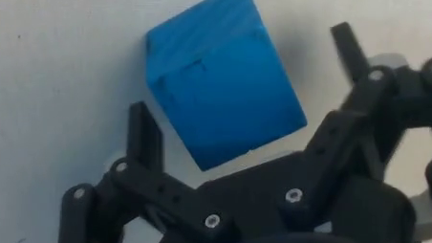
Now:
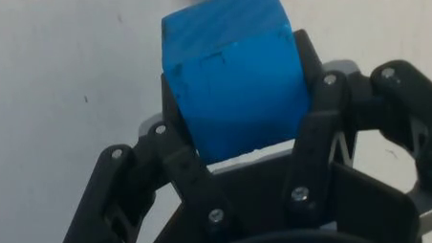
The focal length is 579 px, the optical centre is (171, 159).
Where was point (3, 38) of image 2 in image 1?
out of view
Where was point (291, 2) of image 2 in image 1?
out of view
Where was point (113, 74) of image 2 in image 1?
out of view
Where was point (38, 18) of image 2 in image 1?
out of view
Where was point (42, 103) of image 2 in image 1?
out of view
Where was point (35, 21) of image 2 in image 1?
out of view
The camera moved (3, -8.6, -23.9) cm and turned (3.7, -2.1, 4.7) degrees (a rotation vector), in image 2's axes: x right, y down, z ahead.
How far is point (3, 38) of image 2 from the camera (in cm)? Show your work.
Same point in image 1: out of view, so can't triangulate
Depth by eye ≈ 42.4 cm
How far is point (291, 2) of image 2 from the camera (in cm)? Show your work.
Same point in image 1: out of view, so can't triangulate
Depth by eye ≈ 42.0 cm
